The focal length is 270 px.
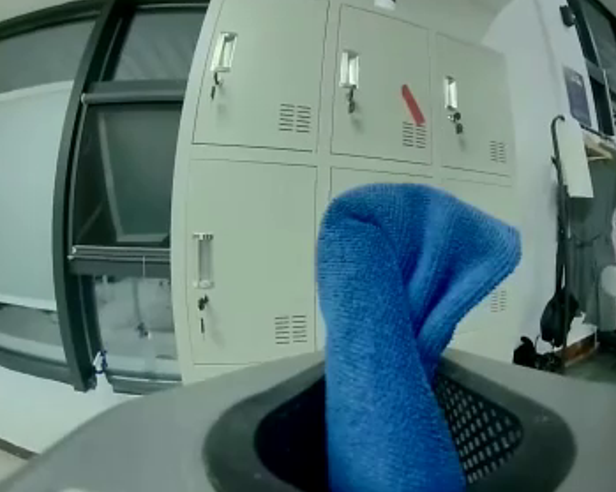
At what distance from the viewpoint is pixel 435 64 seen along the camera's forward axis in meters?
0.561

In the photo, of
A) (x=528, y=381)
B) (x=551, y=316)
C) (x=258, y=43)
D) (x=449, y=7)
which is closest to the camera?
(x=528, y=381)

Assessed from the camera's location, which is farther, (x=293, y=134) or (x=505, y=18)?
(x=505, y=18)

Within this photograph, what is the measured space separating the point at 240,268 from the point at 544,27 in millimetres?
2478

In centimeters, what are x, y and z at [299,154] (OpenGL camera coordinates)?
(-2.3, 18.8, -53.7)

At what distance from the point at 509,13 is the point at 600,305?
75.04 inches

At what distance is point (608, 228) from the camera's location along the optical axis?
76.1 centimetres

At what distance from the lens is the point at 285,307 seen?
1.813 feet

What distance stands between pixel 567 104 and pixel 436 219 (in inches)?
85.57

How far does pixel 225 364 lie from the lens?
0.543 metres

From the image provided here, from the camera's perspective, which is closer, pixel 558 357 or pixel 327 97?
pixel 327 97

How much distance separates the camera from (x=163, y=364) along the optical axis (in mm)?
1326

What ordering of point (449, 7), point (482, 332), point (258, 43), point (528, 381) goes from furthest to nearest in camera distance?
point (449, 7), point (482, 332), point (258, 43), point (528, 381)

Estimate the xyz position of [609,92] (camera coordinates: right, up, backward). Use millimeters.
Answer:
(3183, 1677, -1425)

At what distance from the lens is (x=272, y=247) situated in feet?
1.780

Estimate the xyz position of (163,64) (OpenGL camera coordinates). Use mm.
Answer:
(-846, 957, -1256)

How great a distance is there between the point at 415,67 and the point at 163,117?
1.240 meters

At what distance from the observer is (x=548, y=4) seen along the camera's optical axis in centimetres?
106.1

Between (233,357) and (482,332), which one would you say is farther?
(482,332)

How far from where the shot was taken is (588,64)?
136.7 cm

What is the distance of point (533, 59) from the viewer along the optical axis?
1.062 metres

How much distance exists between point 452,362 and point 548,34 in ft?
8.090

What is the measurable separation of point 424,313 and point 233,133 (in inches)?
21.05
